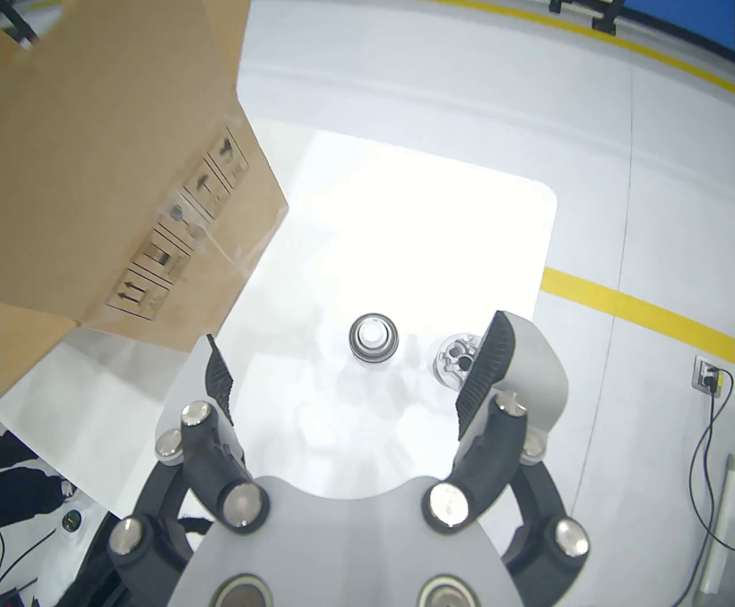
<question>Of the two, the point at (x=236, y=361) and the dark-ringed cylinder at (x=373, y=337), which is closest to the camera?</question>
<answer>The dark-ringed cylinder at (x=373, y=337).</answer>
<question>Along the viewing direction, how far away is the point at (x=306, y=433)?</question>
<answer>Around 30.9 cm.</answer>
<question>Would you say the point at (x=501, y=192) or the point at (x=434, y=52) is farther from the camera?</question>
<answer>The point at (x=434, y=52).</answer>
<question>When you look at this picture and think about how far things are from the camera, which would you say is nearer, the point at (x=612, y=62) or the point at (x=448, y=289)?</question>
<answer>The point at (x=448, y=289).</answer>
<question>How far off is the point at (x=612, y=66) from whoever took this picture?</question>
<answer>Around 124.8 cm.</answer>
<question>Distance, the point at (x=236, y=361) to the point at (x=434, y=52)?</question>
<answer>Around 186.1 cm.</answer>
